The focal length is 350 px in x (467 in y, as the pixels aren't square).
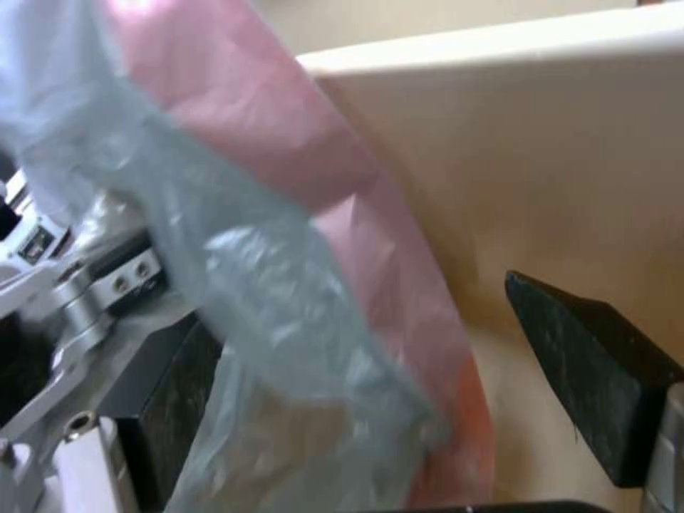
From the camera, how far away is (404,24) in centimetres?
33.8

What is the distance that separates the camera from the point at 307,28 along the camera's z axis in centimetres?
38.7
